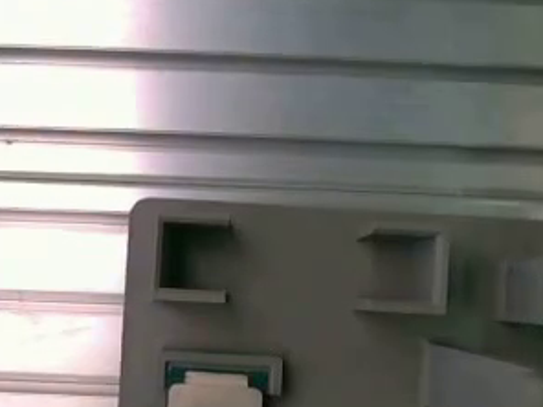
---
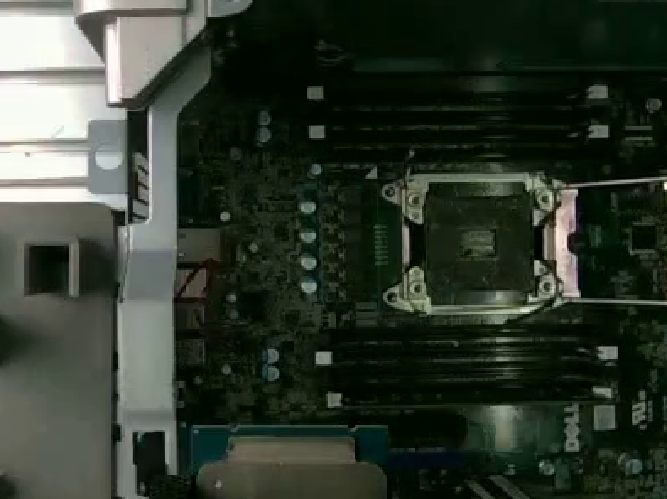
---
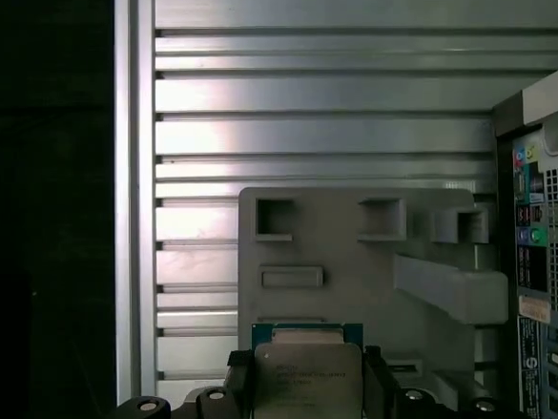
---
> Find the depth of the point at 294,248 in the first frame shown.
approx. 34.6cm
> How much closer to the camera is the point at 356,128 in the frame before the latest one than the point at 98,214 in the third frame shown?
83.6cm
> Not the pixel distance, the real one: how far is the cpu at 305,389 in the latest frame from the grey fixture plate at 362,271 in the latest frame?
approx. 20.7cm
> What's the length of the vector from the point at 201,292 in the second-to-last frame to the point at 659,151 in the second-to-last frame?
approx. 26.1cm
